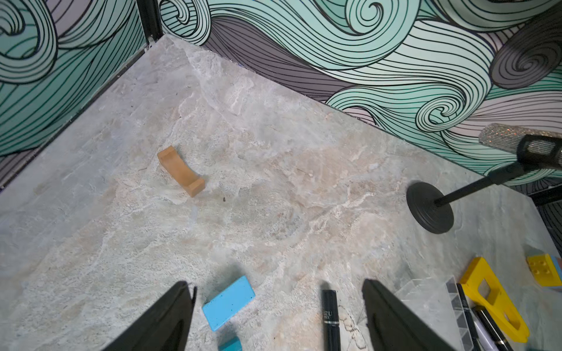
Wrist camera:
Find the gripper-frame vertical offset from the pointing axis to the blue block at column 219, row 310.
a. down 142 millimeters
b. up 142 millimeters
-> a
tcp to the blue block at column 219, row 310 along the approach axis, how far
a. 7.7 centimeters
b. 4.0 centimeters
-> a
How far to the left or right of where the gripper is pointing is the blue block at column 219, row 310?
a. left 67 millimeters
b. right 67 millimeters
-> a
